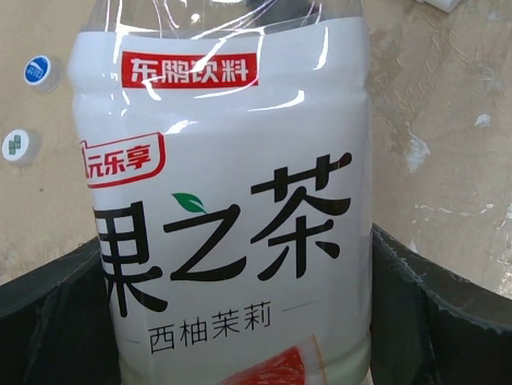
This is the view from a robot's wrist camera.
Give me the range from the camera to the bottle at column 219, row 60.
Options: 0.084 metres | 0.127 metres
0.084 metres

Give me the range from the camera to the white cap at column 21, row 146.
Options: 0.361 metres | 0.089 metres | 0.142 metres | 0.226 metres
0.361 metres

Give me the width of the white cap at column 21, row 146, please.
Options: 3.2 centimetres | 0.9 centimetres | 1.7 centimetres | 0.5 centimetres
3.2 centimetres

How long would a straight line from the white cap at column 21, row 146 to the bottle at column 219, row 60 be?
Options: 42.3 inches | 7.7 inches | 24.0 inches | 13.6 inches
13.6 inches

